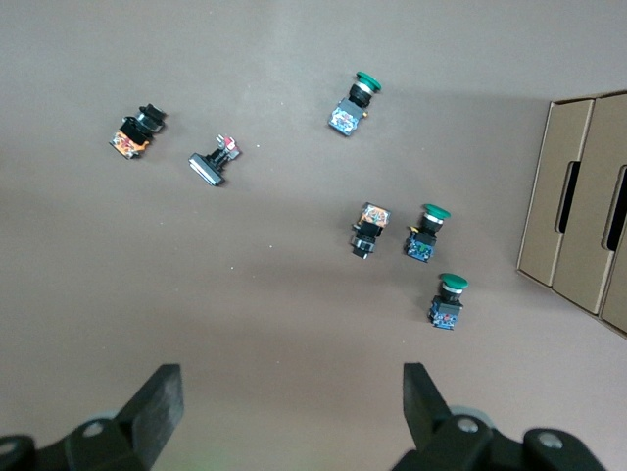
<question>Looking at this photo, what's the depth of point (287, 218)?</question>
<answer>55.3 cm</answer>
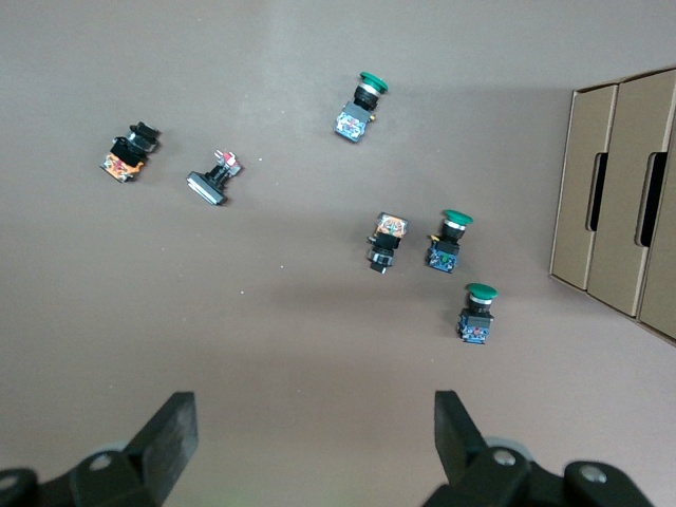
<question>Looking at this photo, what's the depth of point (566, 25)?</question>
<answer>49.8 cm</answer>
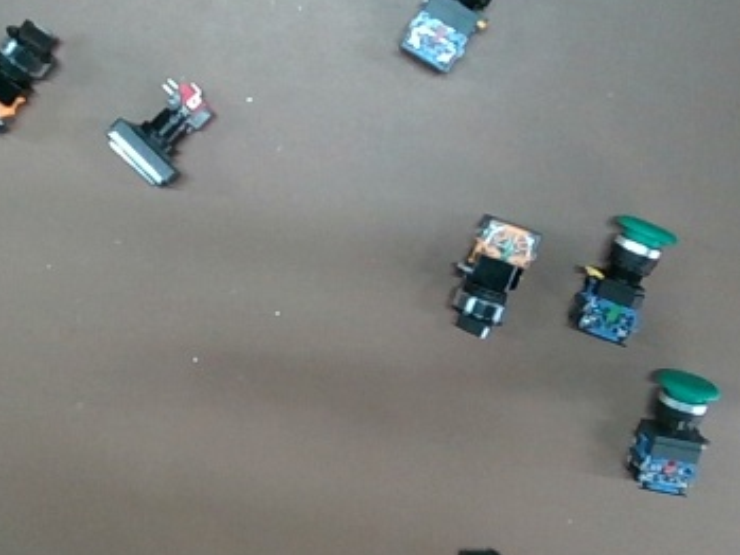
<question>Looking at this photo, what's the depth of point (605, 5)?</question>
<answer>53.2 cm</answer>
